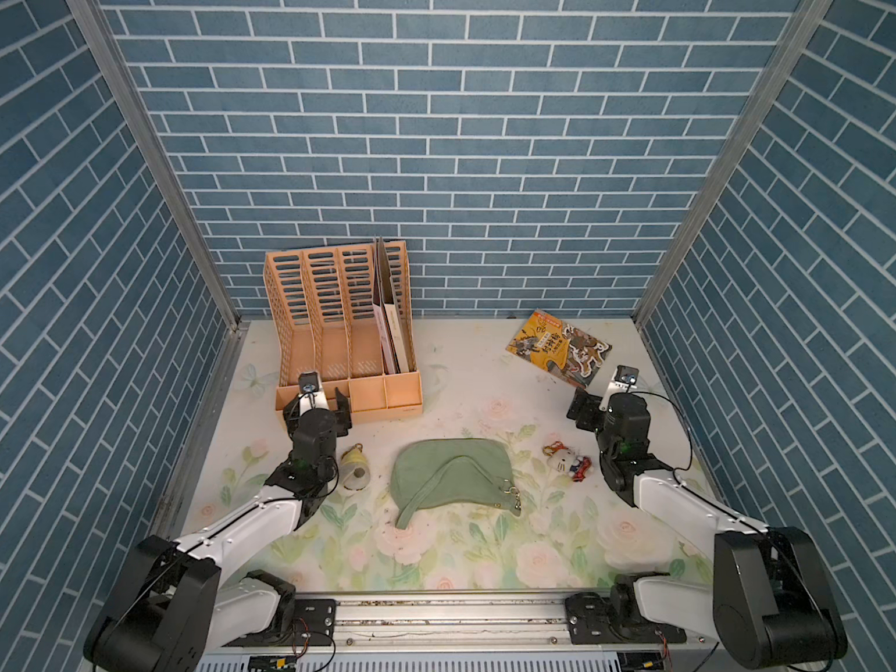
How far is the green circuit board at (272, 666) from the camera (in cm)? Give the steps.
Edges: (249, 666), (296, 666)
Physical size ≈ 8.0 cm
Apparent size = 296 - 249 = 47 px
Focal length ≈ 430 px
Depth = focal length * physical size / apparent size = 430 * 8.0 / 47 = 73.2 cm
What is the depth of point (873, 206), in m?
0.626
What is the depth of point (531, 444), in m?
0.985
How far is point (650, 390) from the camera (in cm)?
108.5
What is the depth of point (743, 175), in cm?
88.4
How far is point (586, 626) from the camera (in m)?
0.745
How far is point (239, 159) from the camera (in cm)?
91.4
